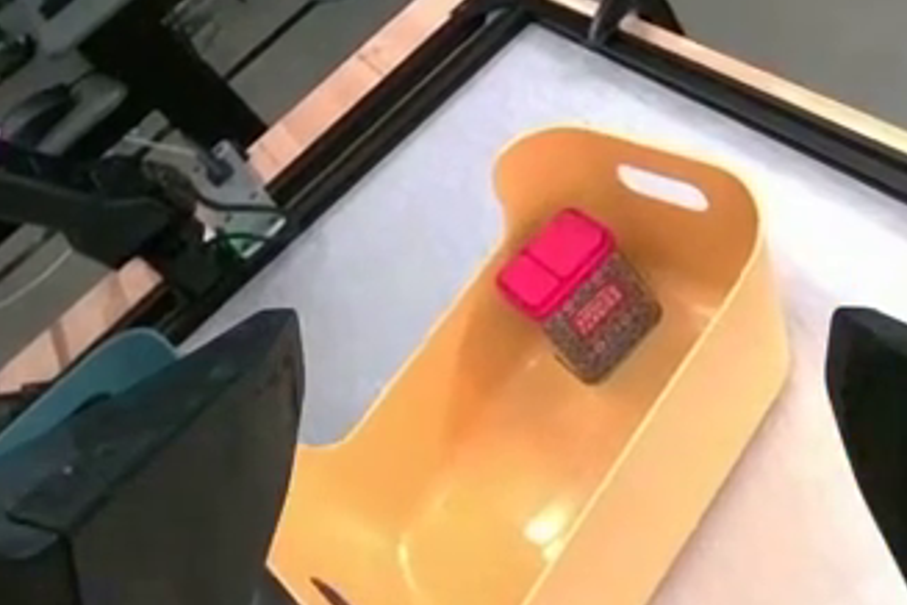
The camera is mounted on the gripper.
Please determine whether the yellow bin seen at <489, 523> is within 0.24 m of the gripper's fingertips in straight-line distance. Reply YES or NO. NO
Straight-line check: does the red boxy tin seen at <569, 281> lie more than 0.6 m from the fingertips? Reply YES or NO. NO
